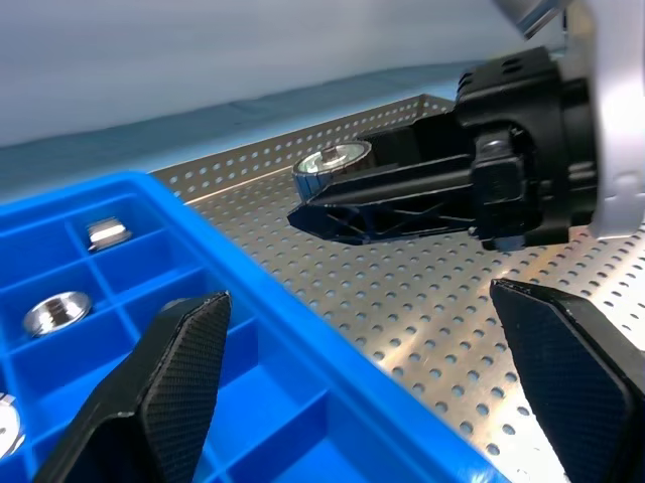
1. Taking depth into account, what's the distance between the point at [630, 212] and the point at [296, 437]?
5.7 in
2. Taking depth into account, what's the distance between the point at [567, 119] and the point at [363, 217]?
2.6 in
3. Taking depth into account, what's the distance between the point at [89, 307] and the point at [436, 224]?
7.7 in
